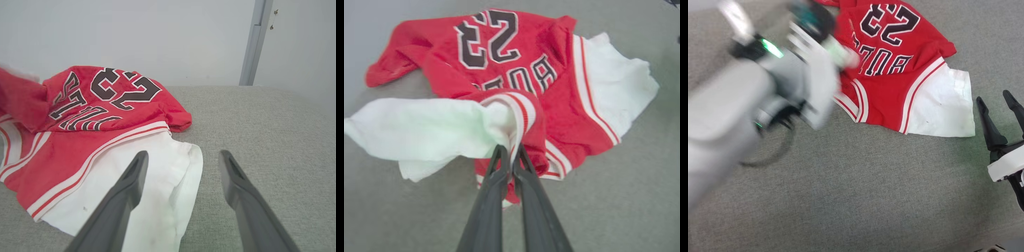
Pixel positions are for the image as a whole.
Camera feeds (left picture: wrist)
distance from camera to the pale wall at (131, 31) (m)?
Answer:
Close to 0.473 meters.
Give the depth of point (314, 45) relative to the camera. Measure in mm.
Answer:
Its depth is about 503 millimeters.
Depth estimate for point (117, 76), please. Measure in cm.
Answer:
Maybe 29.5 centimeters.
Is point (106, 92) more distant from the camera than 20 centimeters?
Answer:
Yes
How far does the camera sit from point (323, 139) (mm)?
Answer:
238 millimeters from the camera.
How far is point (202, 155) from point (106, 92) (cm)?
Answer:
Around 18.5 centimeters, point to point.
